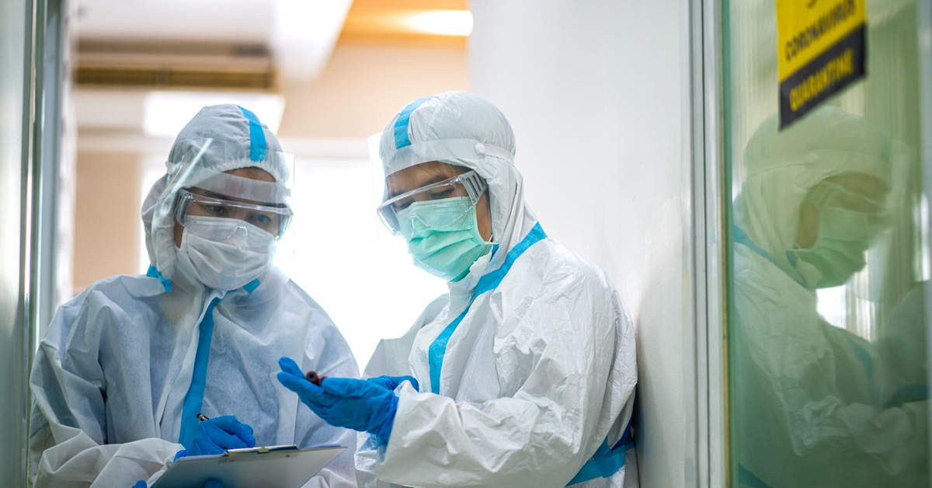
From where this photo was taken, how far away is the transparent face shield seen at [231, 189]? Around 2008 mm.
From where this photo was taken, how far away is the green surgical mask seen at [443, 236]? Around 1932 mm.
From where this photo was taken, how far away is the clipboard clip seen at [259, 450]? Around 1746 mm.
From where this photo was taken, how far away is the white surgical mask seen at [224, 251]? Around 1993 mm.
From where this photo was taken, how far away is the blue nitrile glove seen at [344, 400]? Around 1694 mm.
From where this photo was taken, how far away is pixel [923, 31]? Around 1310 mm.
